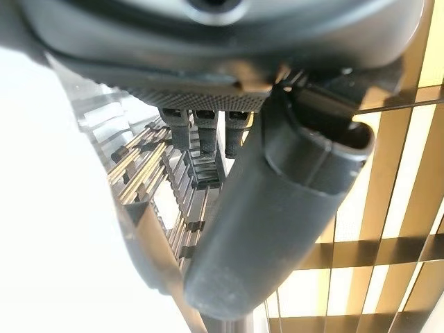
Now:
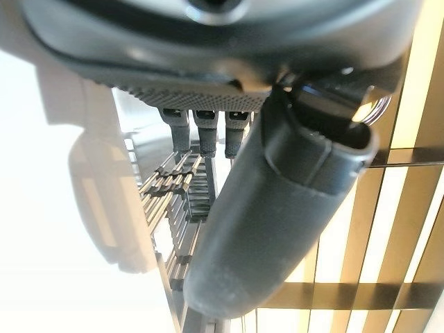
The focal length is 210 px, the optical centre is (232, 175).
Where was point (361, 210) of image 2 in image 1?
[384, 161]
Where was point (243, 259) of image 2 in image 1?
moved
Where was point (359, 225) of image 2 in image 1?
[380, 178]
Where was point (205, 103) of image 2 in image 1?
on the gripper
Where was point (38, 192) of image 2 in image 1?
out of view
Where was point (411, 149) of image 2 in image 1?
[439, 86]
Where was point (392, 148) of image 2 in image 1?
[419, 87]
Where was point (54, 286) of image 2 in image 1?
out of view
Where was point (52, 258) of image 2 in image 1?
out of view
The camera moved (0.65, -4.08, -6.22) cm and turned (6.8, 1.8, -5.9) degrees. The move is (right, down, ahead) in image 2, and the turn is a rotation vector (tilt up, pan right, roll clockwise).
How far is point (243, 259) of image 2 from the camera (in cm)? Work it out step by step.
In image 1: it moved, so can't triangulate
Depth ≈ 6.8 cm
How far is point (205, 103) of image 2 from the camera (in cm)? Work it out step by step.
In image 1: it moves with the camera, so can't triangulate
Depth ≈ 7.9 cm
